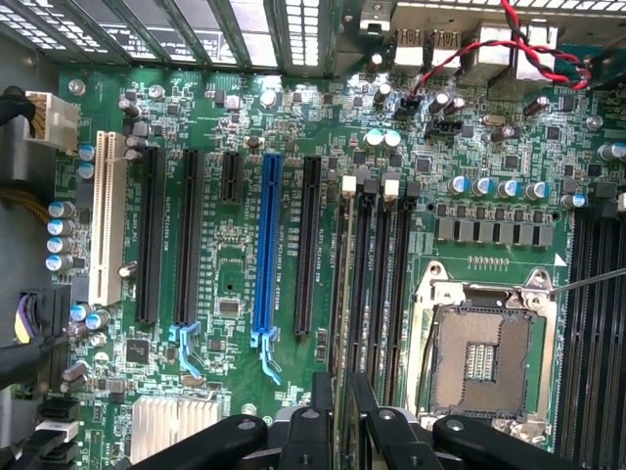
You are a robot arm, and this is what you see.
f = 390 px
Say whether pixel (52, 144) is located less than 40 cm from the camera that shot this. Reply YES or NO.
YES
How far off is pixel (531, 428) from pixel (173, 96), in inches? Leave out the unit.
10.2
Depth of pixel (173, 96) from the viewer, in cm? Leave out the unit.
20.2
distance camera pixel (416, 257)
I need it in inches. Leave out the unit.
8.0
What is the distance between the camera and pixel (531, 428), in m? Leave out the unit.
0.204
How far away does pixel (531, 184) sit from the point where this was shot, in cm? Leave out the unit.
19.9
